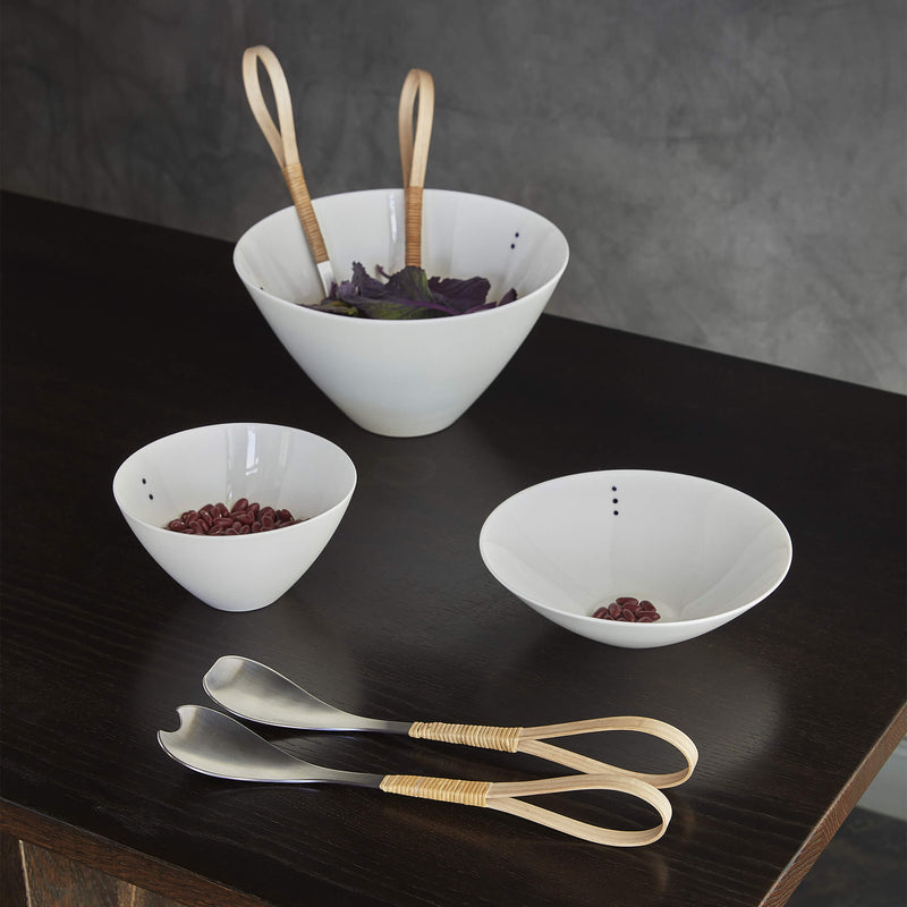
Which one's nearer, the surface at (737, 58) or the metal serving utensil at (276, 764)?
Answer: The metal serving utensil at (276, 764)
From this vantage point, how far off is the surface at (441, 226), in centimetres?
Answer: 134.7 centimetres
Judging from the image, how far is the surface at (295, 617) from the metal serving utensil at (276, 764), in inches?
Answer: 5.5 inches
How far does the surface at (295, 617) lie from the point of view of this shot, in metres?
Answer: 1.088 metres
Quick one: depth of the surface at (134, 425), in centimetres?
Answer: 129.1 centimetres
